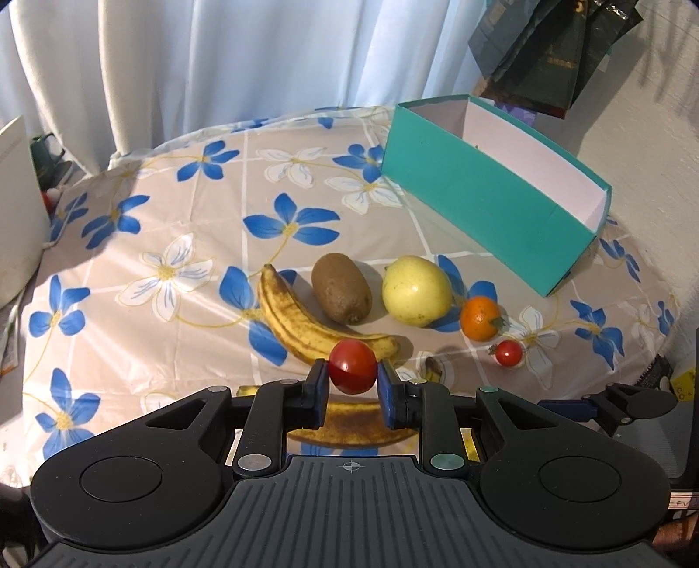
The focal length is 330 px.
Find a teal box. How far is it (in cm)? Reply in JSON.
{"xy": [496, 178], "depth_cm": 31.7}
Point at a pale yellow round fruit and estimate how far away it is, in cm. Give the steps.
Pixel: (416, 290)
Opposite edges: (382, 284), (452, 299)
Apparent span = √((452 − 382)² + (299 − 284)²) = 72 px
Physical span ≈ 6.2 cm
Distance = focal length × physical span ÷ apparent span = 330 × 6.2 ÷ 72 = 28.4 cm
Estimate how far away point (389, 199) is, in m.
0.403
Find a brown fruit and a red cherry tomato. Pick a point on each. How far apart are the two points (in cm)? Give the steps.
Brown fruit: at (343, 292), depth ≈ 27.3 cm
Red cherry tomato: at (353, 371), depth ≈ 12.8 cm
Difference in the image plane ≈ 3.0 cm
Depth difference = 27.3 − 12.8 = 14.5 cm
Total distance = √(difference in the image plane² + depth difference²) = √(3.0² + 14.5²) = 14.8 cm
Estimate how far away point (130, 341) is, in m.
0.250
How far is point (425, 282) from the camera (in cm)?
26.9
